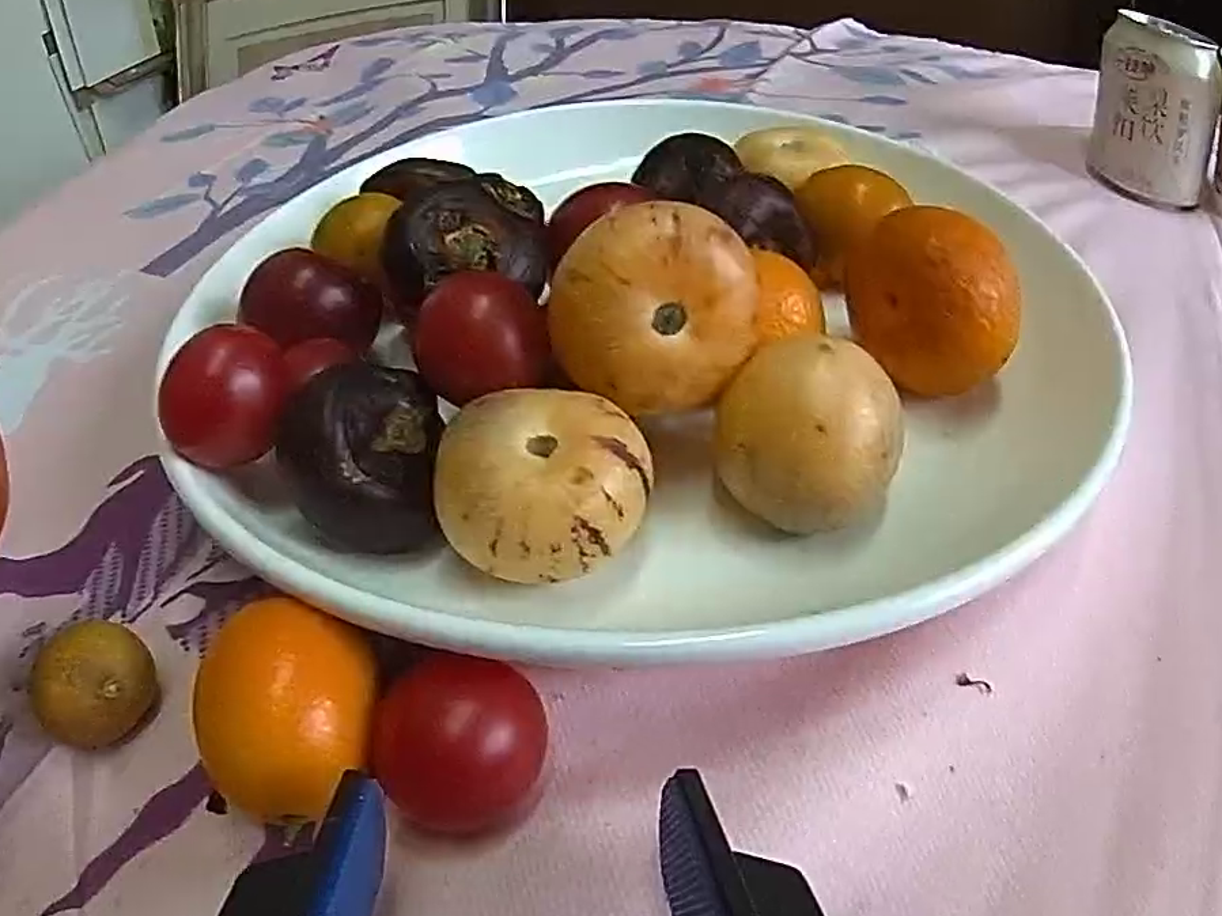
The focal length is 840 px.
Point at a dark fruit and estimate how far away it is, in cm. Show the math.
Pixel: (356, 432)
Endpoints: (354, 550), (362, 362)
Apparent size = √((362 − 354)² + (550 − 362)²) = 188 px
True size ≈ 4.0 cm
Depth = focal length × true size ÷ apparent size = 840 × 4.0 ÷ 188 = 17.9 cm
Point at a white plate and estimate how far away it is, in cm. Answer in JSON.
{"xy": [1006, 462], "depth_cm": 17.0}
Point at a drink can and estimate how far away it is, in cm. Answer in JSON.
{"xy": [1157, 106], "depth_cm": 25.3}
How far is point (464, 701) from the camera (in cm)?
13.5
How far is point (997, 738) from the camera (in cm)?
13.8
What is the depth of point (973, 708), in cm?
14.3
